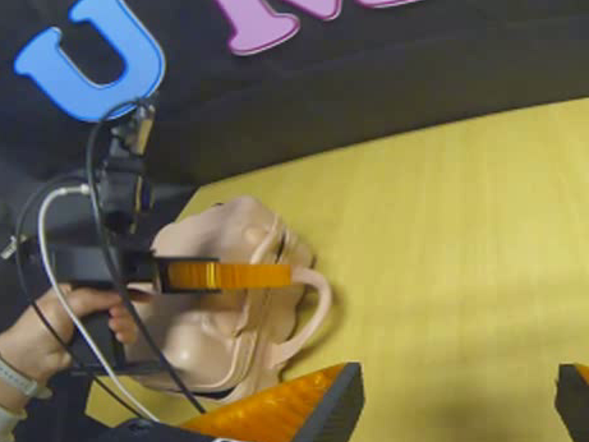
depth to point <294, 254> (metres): 0.50
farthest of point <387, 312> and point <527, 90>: point <527, 90>
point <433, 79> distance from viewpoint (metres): 0.59
